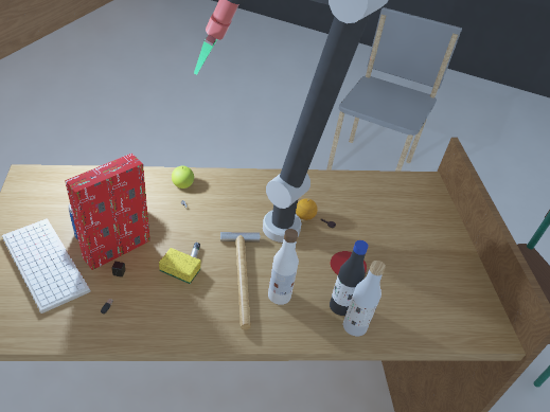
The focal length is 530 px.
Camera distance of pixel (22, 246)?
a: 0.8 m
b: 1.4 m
b
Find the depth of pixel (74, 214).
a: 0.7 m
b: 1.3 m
b
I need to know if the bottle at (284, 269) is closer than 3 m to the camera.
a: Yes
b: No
a
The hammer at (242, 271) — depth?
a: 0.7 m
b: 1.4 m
b
